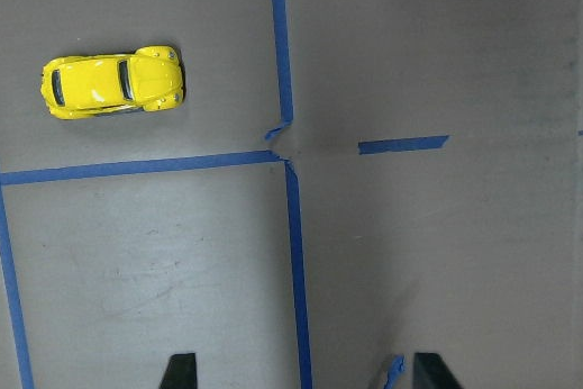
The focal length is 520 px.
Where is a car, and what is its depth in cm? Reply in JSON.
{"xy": [82, 87], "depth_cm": 37.9}
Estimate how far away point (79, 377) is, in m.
0.452
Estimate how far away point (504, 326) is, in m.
0.456
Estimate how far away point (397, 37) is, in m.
0.413
